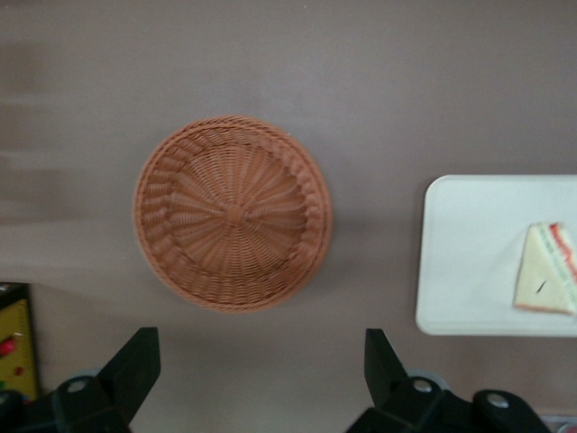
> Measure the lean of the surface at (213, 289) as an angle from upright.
37°.
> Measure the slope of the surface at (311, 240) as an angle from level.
54°.
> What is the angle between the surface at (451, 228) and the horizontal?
1°.
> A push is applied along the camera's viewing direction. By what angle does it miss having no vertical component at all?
80°.
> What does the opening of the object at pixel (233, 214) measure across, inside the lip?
11 inches.
